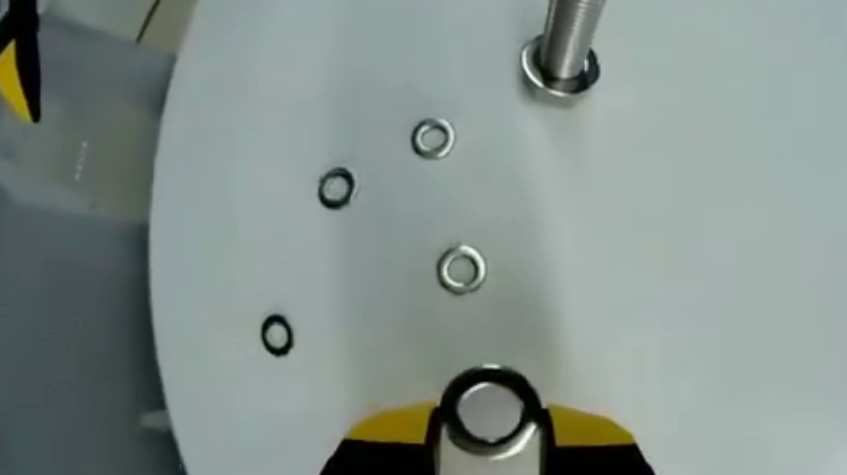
From where this photo was taken, how far away is the washer @ (460, 287)? Measure in mm. Number only.
150
Does the washer @ (460, 287) have a width larger than 9 millimeters? Answer yes or no.
yes
